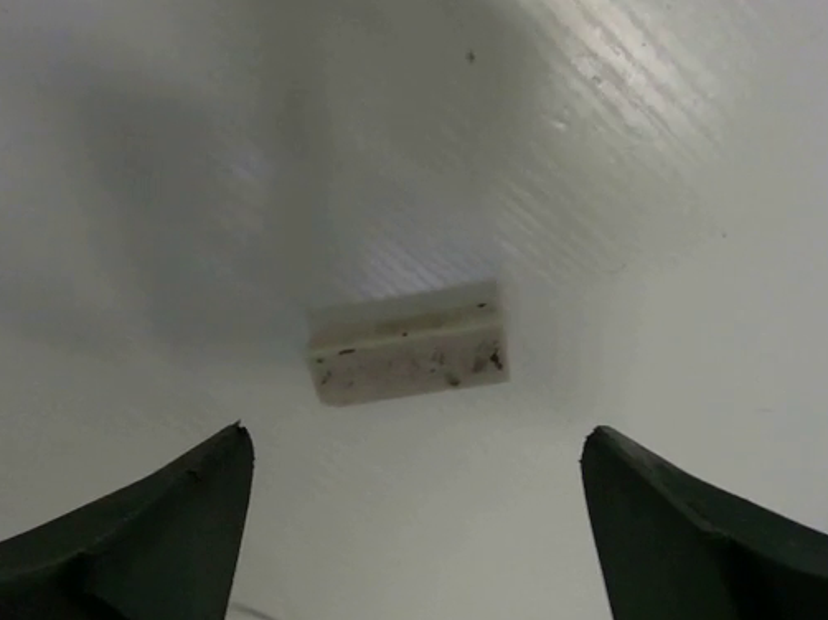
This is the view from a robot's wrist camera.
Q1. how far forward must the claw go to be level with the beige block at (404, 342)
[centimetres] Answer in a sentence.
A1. Looking down the gripper's axis, the fingertips are behind the beige block at (404, 342) by 3.3 cm.

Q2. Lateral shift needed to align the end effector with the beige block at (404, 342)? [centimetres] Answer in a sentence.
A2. The horizontal offset in the image from the tool tip to the beige block at (404, 342) is 0.3 cm to the left.

